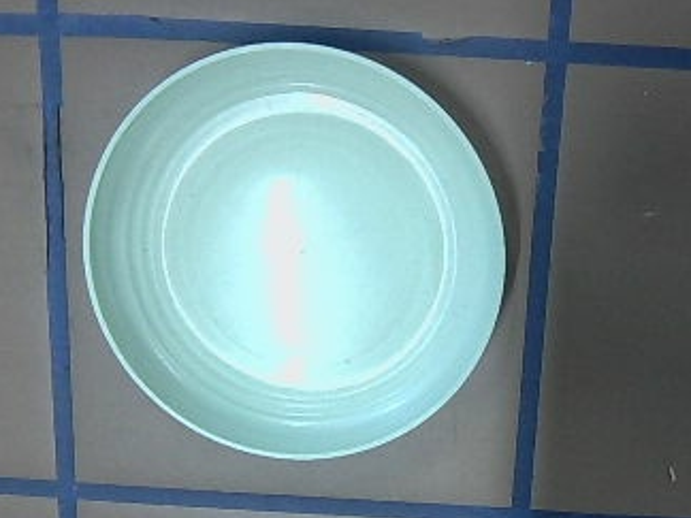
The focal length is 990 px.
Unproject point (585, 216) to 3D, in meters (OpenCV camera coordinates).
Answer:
(0.117, -0.021, 0.476)

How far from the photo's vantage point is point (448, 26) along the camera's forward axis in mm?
475

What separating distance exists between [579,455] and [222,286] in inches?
7.84

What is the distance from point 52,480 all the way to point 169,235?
0.147 m

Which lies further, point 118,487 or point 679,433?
point 118,487

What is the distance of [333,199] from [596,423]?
173mm

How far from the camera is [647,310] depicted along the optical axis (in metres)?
0.477

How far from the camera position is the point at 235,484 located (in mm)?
518

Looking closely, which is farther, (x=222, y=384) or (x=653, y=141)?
(x=222, y=384)

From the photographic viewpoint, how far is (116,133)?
0.502 meters

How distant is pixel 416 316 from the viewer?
490mm

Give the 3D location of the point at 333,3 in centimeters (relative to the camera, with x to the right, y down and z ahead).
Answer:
(-0.5, -12.1, 48.1)

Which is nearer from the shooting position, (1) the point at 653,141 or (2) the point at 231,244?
(1) the point at 653,141

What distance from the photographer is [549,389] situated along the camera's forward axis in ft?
1.603

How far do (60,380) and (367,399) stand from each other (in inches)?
6.24

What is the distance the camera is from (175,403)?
50.4 centimetres

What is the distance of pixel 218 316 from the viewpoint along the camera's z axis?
1.656 feet

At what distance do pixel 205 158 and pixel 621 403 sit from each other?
0.240m

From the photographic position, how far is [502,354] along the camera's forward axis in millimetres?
491

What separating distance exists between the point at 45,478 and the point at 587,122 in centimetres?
33.3

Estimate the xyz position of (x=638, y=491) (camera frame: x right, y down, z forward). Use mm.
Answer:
(150, 119, 488)
